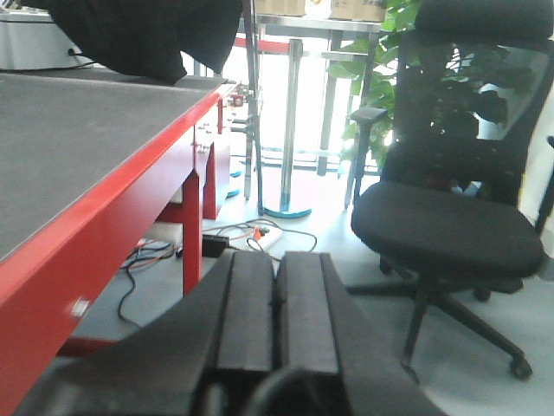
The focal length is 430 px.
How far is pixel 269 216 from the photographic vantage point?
2193mm

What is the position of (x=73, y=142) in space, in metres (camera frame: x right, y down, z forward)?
(-0.290, -0.066, 0.636)

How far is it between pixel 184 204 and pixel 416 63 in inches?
37.79

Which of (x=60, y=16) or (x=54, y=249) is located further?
(x=60, y=16)

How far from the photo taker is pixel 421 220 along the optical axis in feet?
3.909

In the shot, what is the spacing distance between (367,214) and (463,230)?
25.1cm

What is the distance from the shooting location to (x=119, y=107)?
2.836ft

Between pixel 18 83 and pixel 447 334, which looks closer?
pixel 18 83

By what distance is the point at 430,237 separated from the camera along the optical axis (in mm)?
1104

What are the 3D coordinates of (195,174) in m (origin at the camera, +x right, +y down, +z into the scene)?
(-0.151, -0.026, 0.883)

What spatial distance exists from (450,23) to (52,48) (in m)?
1.217

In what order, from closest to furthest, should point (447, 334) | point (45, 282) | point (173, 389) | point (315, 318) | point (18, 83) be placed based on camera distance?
1. point (173, 389)
2. point (315, 318)
3. point (45, 282)
4. point (18, 83)
5. point (447, 334)

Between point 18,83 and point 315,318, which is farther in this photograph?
point 18,83

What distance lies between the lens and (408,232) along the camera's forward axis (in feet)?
3.689

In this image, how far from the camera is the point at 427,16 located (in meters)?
1.402

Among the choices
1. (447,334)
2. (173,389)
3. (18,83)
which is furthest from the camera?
(447,334)

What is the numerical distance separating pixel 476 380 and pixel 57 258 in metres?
1.270

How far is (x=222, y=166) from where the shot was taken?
119.9 cm

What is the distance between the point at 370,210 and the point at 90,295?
929 millimetres

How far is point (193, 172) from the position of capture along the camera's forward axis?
2.872 feet

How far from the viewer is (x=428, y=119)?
144.0cm

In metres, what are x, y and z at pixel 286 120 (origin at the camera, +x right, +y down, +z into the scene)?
(0.091, -0.320, 2.052)

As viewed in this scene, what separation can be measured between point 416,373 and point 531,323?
573 millimetres
